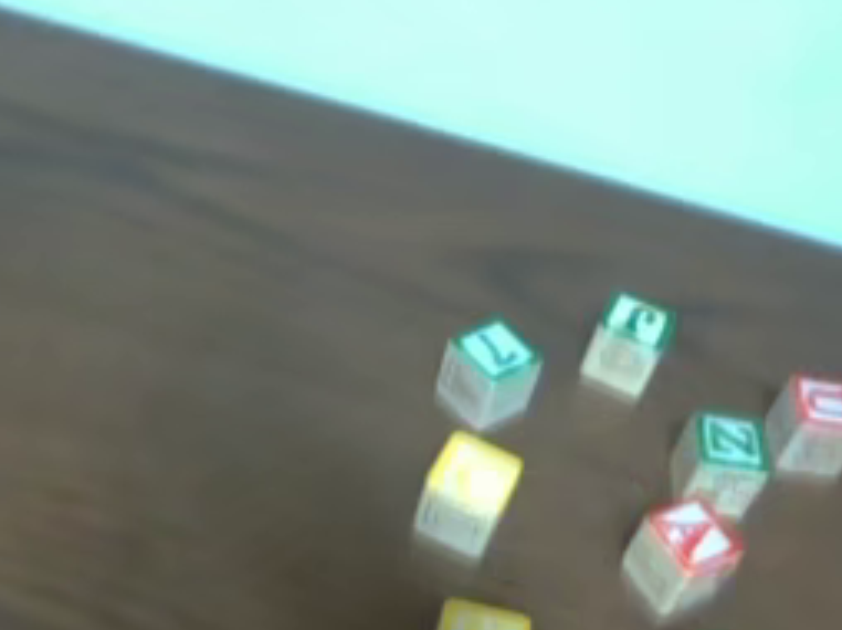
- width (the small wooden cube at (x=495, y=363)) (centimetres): 4.3
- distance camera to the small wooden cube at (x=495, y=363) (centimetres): 44.0
